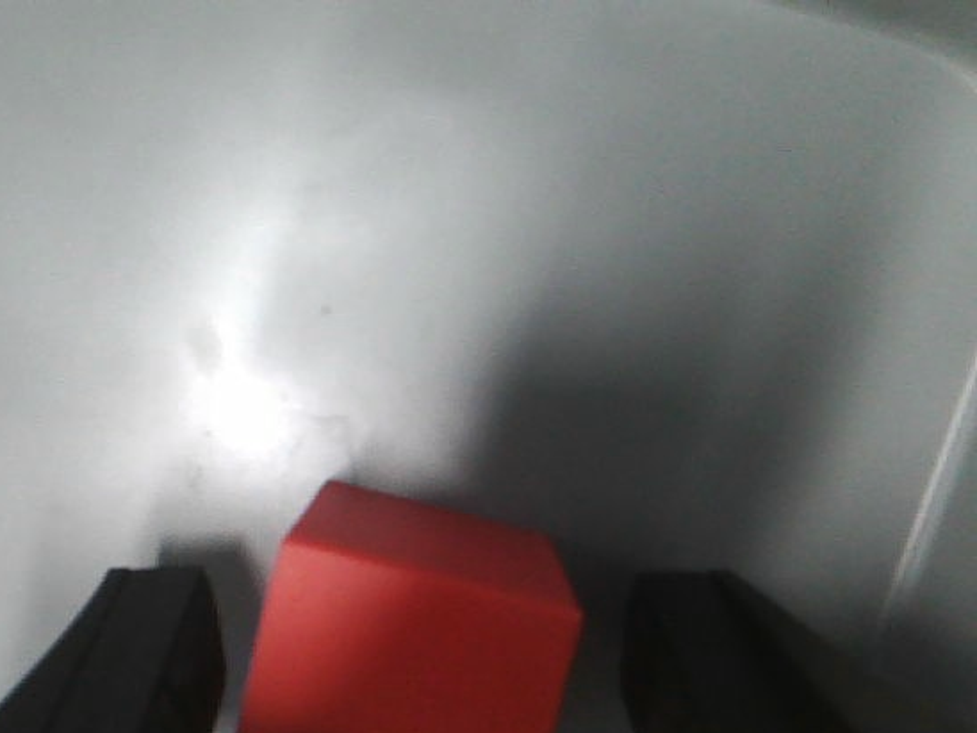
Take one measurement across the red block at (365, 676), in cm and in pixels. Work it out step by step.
Physical size ~ 3.5 cm
Edge pixels: (257, 649), (552, 723)
Apparent size = sqrt((552 - 257)**2 + (723 - 649)**2) = 304 px
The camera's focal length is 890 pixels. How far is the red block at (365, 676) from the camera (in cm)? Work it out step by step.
Depth = focal length * physical size / apparent size = 890 * 3.5 / 304 = 10.2 cm
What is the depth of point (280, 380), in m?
0.14
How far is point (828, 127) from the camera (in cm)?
13.0
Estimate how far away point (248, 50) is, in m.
0.14
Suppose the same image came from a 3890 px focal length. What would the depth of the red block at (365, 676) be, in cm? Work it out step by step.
Depth = focal length * physical size / apparent size = 3890 * 3.5 / 304 = 44.8 cm
